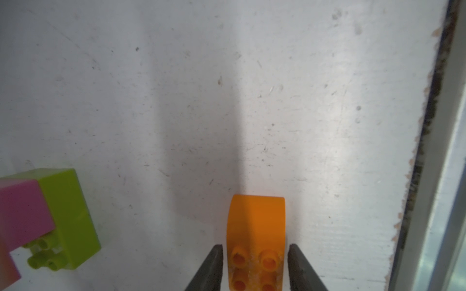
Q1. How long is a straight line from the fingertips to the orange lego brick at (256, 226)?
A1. 1in.

